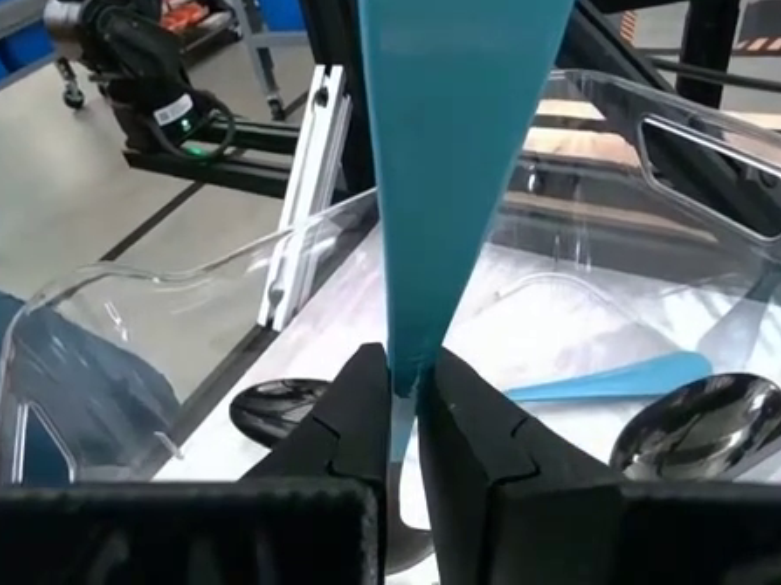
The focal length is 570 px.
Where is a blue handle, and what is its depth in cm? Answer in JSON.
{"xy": [649, 378], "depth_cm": 24.0}
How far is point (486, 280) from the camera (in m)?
0.314
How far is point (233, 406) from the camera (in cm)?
24.5
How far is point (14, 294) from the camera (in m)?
1.833
